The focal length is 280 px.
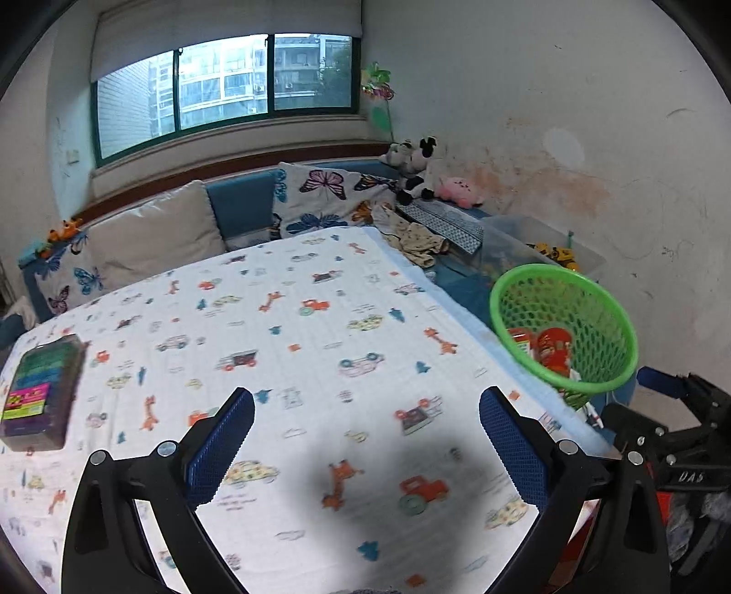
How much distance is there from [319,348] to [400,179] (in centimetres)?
130.2

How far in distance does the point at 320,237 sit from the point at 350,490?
516mm

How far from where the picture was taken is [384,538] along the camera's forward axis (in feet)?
0.556

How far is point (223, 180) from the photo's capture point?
105.9 centimetres

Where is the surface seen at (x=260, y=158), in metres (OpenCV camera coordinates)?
(-0.565, -0.824, 1.290)

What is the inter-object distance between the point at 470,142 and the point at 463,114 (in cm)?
16.0

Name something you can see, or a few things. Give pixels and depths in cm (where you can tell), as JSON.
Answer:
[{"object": "white cloth", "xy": [320, 329], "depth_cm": 36.6}, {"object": "dark pack", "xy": [39, 393]}]

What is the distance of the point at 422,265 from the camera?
1.073 m

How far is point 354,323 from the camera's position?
1.236 feet

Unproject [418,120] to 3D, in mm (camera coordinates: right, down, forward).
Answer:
(308, -1093, 1326)

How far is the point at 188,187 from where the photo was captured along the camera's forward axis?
0.919 m

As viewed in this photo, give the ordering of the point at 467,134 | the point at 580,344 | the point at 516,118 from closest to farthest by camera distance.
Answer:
the point at 580,344
the point at 516,118
the point at 467,134

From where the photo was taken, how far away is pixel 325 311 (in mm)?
396

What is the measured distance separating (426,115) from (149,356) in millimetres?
1630

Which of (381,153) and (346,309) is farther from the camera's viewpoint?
(381,153)

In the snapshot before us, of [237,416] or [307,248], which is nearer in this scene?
[237,416]

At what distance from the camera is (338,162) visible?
1.302 meters

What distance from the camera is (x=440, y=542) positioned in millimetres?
163
